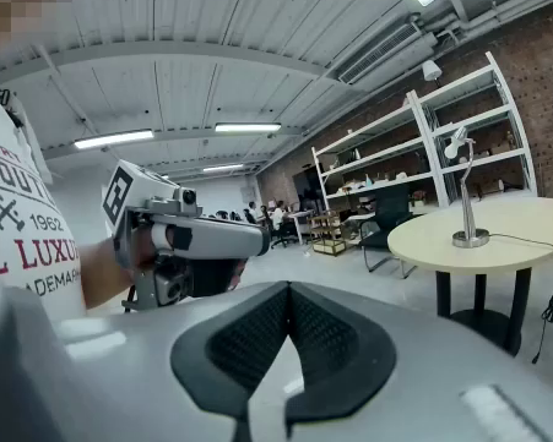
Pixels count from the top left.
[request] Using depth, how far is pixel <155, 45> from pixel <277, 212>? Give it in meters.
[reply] Around 3.862 meters, point to point.
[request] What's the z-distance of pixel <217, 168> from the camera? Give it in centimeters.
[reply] Roughly 494.7 centimeters from the viewpoint.
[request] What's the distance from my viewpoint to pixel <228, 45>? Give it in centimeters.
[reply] Its depth is about 138.5 centimeters.
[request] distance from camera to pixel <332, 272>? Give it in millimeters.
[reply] It's roughly 2329 millimeters from the lens.
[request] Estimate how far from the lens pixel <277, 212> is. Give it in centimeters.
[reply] About 450.4 centimeters.
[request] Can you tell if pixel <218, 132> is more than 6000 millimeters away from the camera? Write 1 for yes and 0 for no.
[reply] 0
